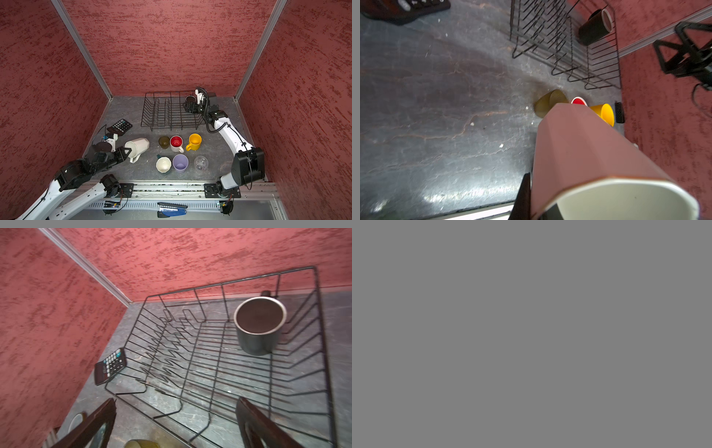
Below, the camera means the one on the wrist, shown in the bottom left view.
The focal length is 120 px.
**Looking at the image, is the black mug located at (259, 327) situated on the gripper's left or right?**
right

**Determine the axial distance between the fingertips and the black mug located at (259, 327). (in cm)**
14.0 cm

